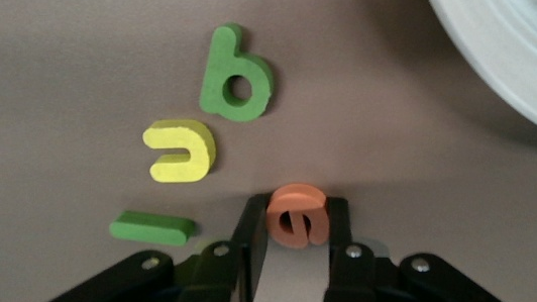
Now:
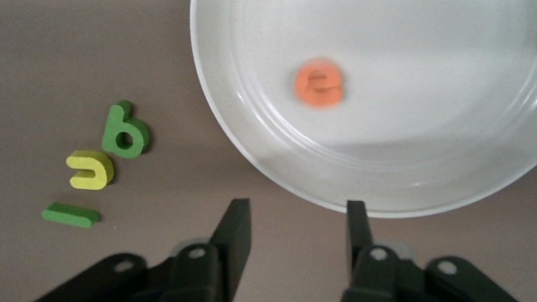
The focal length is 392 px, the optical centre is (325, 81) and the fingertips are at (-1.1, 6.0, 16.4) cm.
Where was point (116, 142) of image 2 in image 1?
[224, 96]
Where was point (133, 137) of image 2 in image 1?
[252, 83]
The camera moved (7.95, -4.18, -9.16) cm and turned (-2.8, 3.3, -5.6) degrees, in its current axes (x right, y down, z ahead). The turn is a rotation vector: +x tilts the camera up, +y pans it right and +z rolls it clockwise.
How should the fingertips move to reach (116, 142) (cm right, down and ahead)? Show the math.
Same point in image 1: (224, 96)
Lens distortion: small
With the camera's turn undone = (224, 96) rotated by (2.8, -3.3, 5.6) degrees = (200, 66)
Parallax in x = 200 - 116 = 84 px
Pixels from centre = 200 - 325 = -125 px
Depth = (focal length * move right - pixels from centre * move ahead) / parallax = (392 * 7.95 - (-125) * (-9.16)) / 84 = (3116.4 - 1145) / 84 = 1971.4 / 84 = 23.5 cm
Right of the camera = (x - centre x) * depth / focal length = (116 - 325) * 23.5 / 392 = -12.5 cm
Down from the camera = (y - centre y) * depth / focal length = (142 - 81) * 23.5 / 392 = 3.7 cm
From the fingertips = (right, down, depth) - fingertips = (-12.5, 3.7, 23.5) - (-1.1, 6.0, 16.4) = (-11.4, -2.3, 7.1) cm
Between the fingers? no
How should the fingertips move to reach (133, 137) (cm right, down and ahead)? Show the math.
Same point in image 1: (252, 83)
Lens distortion: small
With the camera's turn undone = (252, 83) rotated by (2.8, -3.3, 5.6) degrees = (229, 55)
Parallax in x = 229 - 133 = 96 px
Pixels from centre = 229 - 325 = -96 px
Depth = (focal length * move right - pixels from centre * move ahead) / parallax = (392 * 7.95 - (-96) * (-9.16)) / 96 = (3116.4 - 879.36) / 96 = 2237.04 / 96 = 23.3 cm
Right of the camera = (x - centre x) * depth / focal length = (133 - 325) * 23.3 / 392 = -11.4 cm
Down from the camera = (y - centre y) * depth / focal length = (137 - 81) * 23.3 / 392 = 3.3 cm
From the fingertips = (right, down, depth) - fingertips = (-11.4, 3.3, 23.3) - (-1.1, 6.0, 16.4) = (-10.3, -2.7, 6.9) cm
Between the fingers? no
